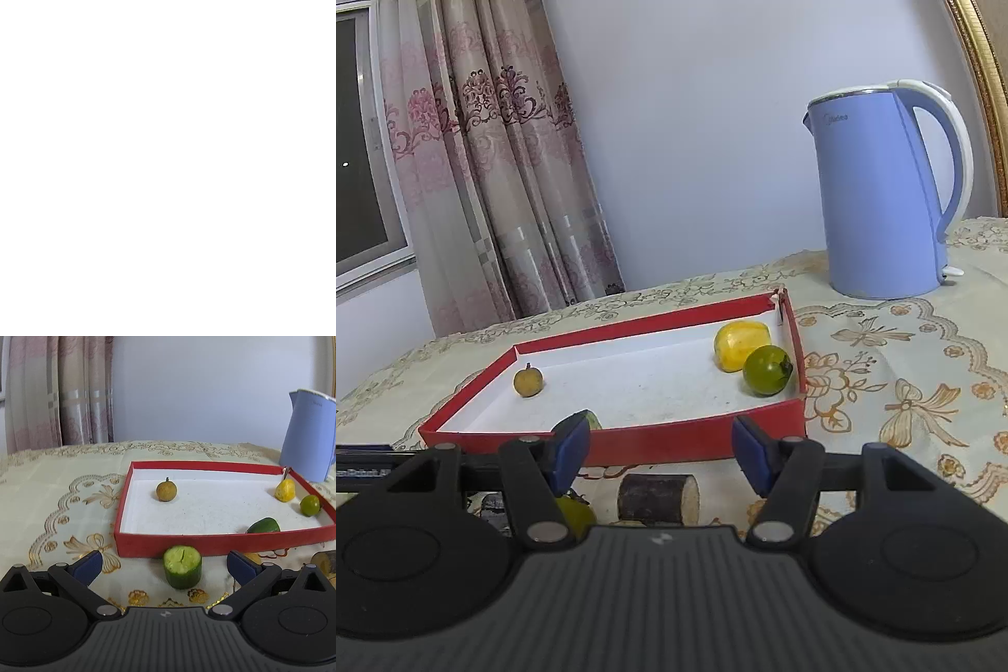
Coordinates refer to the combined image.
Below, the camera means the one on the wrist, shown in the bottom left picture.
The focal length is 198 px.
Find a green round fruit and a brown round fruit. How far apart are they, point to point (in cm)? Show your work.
Green round fruit: pixel (310, 505), depth ≈ 25.6 cm
Brown round fruit: pixel (166, 491), depth ≈ 27.6 cm
Offset in the image plane ≈ 23.3 cm
Depth offset = 27.6 - 25.6 = 2.0 cm
Straight-line distance = sqrt(offset in the image plane^2 + depth offset^2) = sqrt(23.3^2 + 2.0^2) = 23.4 cm
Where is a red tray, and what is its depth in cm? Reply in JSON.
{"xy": [219, 544], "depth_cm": 19.1}
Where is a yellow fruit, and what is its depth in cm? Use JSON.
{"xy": [285, 490], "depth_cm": 29.2}
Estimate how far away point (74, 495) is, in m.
0.301
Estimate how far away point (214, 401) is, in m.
0.993
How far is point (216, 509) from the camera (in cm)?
27.7
